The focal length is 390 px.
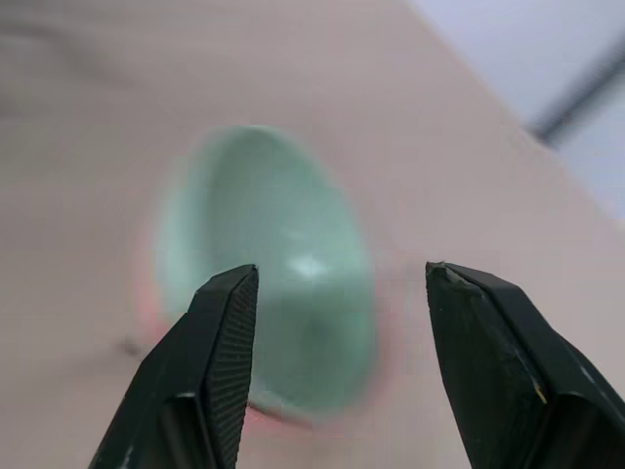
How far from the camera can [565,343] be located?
0.063 meters

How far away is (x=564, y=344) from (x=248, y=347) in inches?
2.35

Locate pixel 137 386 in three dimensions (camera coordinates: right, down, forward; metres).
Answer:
(-0.027, 0.024, 0.060)

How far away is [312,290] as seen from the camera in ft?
0.746

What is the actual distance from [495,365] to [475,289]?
1.6cm

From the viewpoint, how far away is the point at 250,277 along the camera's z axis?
0.092 metres

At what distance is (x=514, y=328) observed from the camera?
0.065 m

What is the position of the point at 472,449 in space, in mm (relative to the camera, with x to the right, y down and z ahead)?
(31, 41, 72)

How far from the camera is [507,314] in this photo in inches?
2.68

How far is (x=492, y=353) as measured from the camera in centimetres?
6.5

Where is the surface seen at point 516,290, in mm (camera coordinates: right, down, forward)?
(41, 11, 76)

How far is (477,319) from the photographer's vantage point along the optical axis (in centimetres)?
7.0

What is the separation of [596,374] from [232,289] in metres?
0.065

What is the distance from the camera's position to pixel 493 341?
6.5 centimetres

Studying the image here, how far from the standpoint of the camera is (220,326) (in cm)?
6.8
